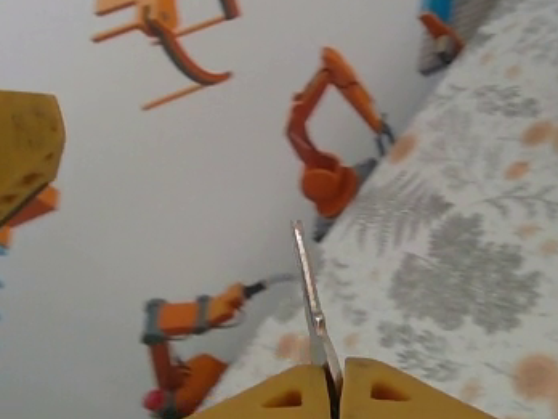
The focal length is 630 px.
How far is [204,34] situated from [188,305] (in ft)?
1.003

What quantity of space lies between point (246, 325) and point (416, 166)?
0.949 feet

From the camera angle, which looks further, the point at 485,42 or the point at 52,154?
the point at 485,42

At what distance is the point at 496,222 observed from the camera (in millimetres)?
506

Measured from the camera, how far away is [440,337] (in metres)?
0.484

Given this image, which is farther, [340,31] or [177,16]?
[340,31]

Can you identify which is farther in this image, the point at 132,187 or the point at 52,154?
the point at 132,187

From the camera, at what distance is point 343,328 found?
582 mm

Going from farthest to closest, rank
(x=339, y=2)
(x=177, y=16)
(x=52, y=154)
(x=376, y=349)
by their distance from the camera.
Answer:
(x=339, y=2)
(x=177, y=16)
(x=376, y=349)
(x=52, y=154)

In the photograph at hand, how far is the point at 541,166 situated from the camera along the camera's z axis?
502 mm

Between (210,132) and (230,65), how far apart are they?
7.7cm

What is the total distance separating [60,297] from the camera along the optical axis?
2.268ft

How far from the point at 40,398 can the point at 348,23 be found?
538 mm

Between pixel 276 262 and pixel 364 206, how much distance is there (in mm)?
151

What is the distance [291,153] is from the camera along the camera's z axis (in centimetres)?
74.4

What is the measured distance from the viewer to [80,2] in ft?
2.062

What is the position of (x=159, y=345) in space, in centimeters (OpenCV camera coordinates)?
(-13.4, 15.4, 74.4)

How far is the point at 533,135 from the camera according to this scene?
0.530m

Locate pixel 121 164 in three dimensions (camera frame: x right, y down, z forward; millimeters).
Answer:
(-165, -48, 681)

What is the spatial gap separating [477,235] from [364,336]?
0.131m

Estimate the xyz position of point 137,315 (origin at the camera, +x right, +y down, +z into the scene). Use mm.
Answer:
(-156, 116, 726)

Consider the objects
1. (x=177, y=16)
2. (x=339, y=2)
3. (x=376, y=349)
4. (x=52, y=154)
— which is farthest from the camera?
(x=339, y=2)

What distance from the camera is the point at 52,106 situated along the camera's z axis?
0.218 metres
